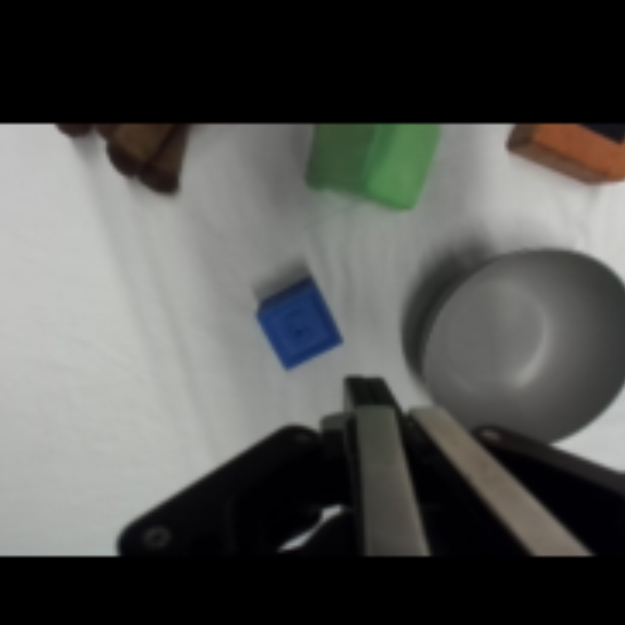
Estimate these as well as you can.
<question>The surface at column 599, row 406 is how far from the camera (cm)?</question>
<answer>Around 38.1 cm.</answer>
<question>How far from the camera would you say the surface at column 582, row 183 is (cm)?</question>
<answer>That's 39.3 cm.</answer>
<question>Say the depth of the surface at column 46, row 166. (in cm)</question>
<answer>Close to 35.4 cm.</answer>
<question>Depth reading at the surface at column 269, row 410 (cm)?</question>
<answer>About 41.3 cm from the camera.</answer>
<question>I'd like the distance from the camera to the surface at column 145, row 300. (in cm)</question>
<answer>I'd estimate 38.2 cm.</answer>
